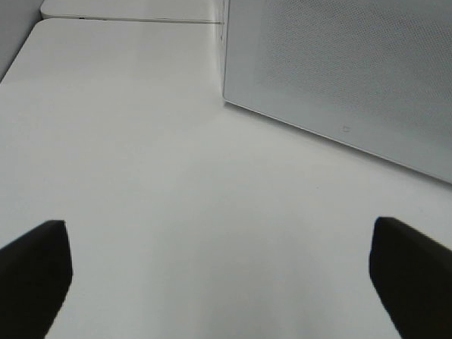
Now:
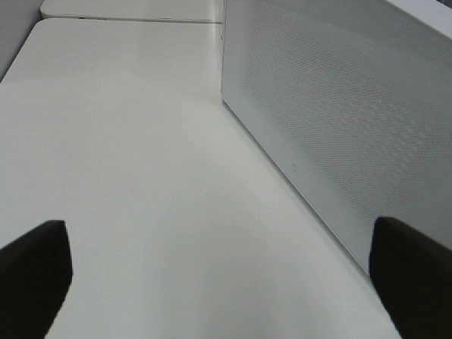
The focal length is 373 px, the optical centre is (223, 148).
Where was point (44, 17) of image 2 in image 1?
[44, 17]
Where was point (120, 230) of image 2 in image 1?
[119, 230]
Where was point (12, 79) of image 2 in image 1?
[12, 79]
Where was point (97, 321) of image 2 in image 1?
[96, 322]
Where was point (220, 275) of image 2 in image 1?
[219, 276]
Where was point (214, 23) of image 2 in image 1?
[213, 24]
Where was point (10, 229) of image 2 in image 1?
[9, 229]
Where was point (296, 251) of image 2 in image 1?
[295, 251]
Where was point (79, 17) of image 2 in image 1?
[78, 17]
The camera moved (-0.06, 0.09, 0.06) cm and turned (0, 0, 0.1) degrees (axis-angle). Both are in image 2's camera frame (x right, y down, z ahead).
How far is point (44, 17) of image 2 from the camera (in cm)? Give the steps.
Same point in image 1: (44, 17)
Lens distortion: small
With the camera's turn undone = (44, 17) rotated by (0, 0, -0.1) degrees = (44, 17)
Shift in x = 44 - 44 = 0 px, too small to triangulate
Depth ~ 69.1 cm
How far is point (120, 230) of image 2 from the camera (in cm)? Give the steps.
Same point in image 1: (119, 230)
Lens distortion: small
With the camera's turn undone = (119, 230) rotated by (0, 0, -0.1) degrees = (119, 230)
Shift in x = 119 - 120 = -1 px, too small to triangulate
Depth ~ 39.9 cm
